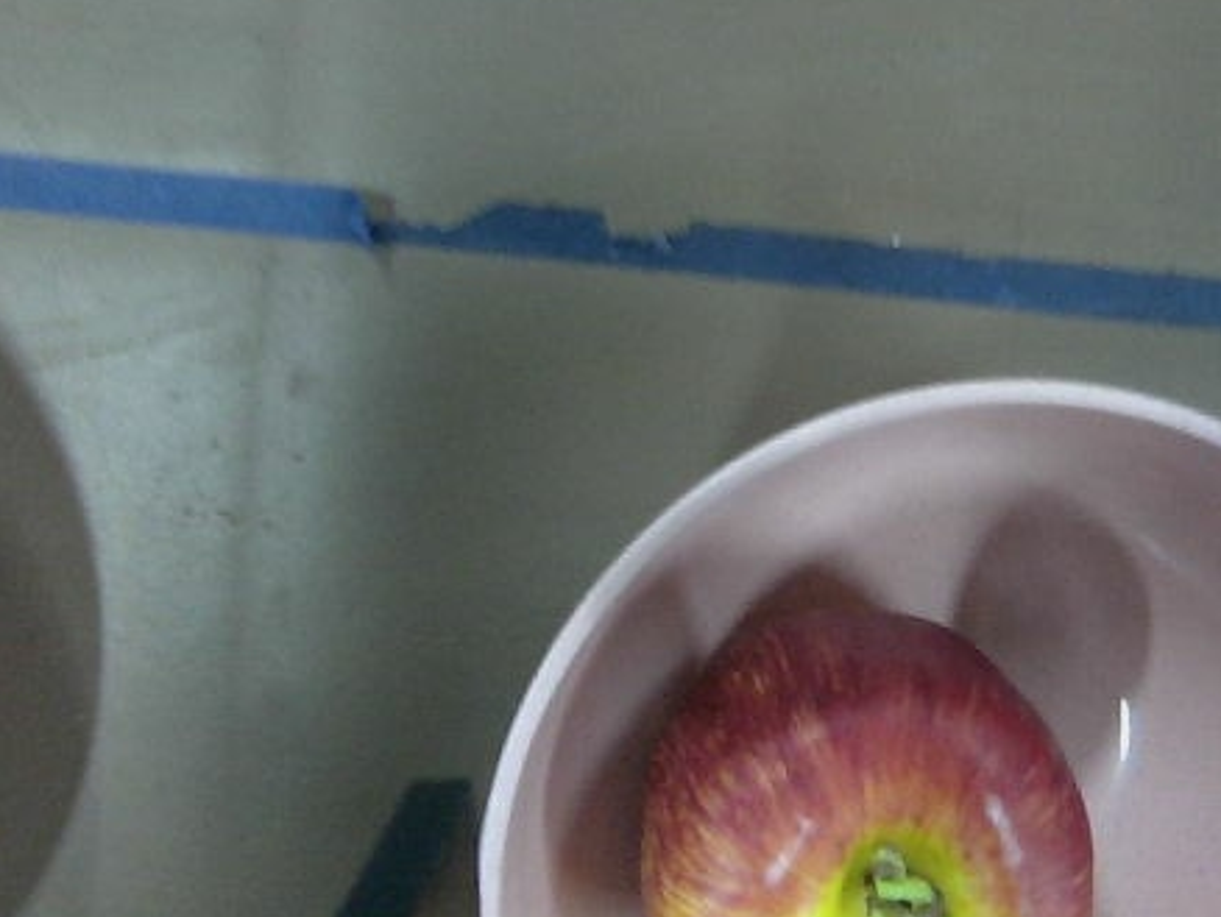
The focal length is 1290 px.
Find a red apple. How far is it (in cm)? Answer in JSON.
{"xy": [868, 837], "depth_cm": 18.4}
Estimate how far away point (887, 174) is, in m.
0.243
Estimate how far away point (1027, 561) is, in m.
0.246
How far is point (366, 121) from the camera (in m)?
0.236
